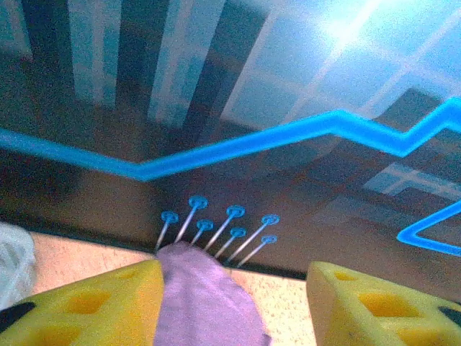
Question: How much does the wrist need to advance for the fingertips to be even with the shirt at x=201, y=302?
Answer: About 12.9cm, forward only.

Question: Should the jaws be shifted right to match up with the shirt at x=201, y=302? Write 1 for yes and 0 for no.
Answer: 0

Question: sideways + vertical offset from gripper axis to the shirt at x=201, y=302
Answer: It's 3.4cm left and 17.9cm down.

